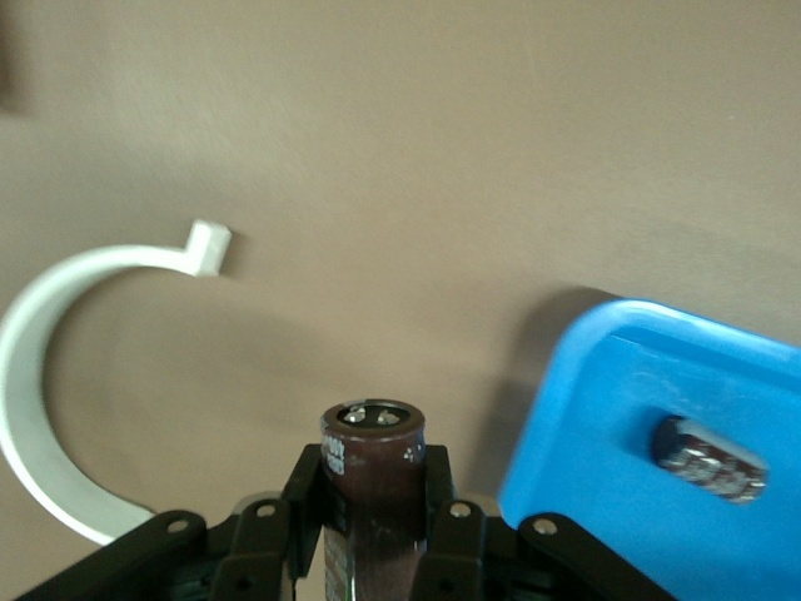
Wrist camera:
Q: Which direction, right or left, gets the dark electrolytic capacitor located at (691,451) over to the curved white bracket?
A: left
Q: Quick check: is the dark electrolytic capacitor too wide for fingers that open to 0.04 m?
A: no
